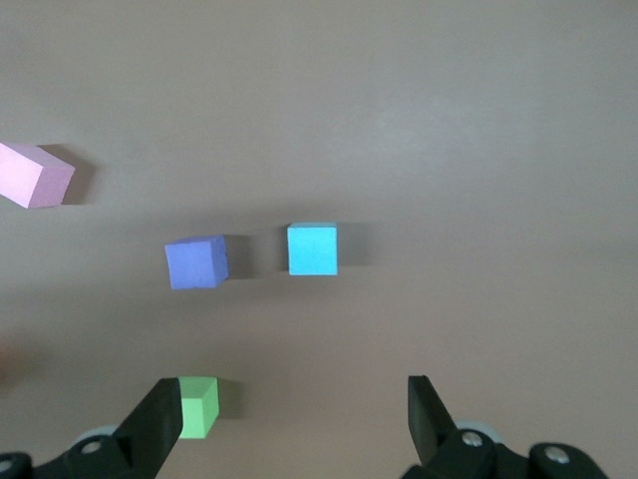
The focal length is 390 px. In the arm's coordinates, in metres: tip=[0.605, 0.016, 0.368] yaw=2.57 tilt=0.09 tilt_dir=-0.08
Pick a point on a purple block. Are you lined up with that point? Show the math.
Purple block: at (196, 261)
Where the gripper would land: (331, 249)
Gap right in the picture ≈ -0.167 m
Gap up in the picture ≈ -0.016 m
Picture right, in the arm's axes = (cos(yaw), sin(yaw)) = (cos(2.57), sin(2.57)) = (-0.841, 0.541)
Picture up, in the arm's axes = (-sin(yaw), cos(yaw)) = (-0.541, -0.841)
Move = gap right · picture right + gap up · picture up = -0.167 · (-0.841, 0.541) + (-0.016) · (-0.541, -0.841) = (0.149, -0.077) m
Goal = tip + move = (0.605, 0.016) + (0.149, -0.077) = (0.754, -0.061) m
Length of the move = √(0.149² + (-0.077)²) = 0.168 m
Lined up (within 0.02 m)? 0.168 ≥ 0.02, so no
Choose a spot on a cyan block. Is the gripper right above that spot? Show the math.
Cyan block: at (312, 248)
Where the gripper would land: (331, 249)
Gap right in the picture ≈ -0.023 m
Gap up in the picture ≈ 0.001 m
Picture right, in the arm's axes = (cos(yaw), sin(yaw)) = (cos(2.57), sin(2.57)) = (-0.841, 0.541)
Picture up, in the arm's axes = (-sin(yaw), cos(yaw)) = (-0.541, -0.841)
Move = gap right · picture right + gap up · picture up = -0.023 · (-0.841, 0.541) + 0.001 · (-0.541, -0.841) = (0.019, -0.013) m
Goal = tip + move = (0.605, 0.016) + (0.019, -0.013) = (0.624, 0.003) m
Length of the move = √(0.019² + (-0.013)²) = 0.023 m
Lined up (within 0.02 m)? 0.023 ≥ 0.02, so no
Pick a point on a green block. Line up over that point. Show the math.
Green block: at (198, 405)
Where the gripper would land: (331, 249)
Gap right in the picture ≈ -0.179 m
Gap up in the picture ≈ -0.212 m
Picture right, in the arm's axes = (cos(yaw), sin(yaw)) = (cos(2.57), sin(2.57)) = (-0.841, 0.541)
Picture up, in the arm's axes = (-sin(yaw), cos(yaw)) = (-0.541, -0.841)
Move = gap right · picture right + gap up · picture up = -0.179 · (-0.841, 0.541) + (-0.212) · (-0.541, -0.841) = (0.265, 0.081) m
Goal = tip + move = (0.605, 0.016) + (0.265, 0.081) = (0.870, 0.097) m
Length of the move = √(0.265² + 0.081²) = 0.277 m
Lined up before moving (within 0.02 m)? 0.277 ≥ 0.02, so no
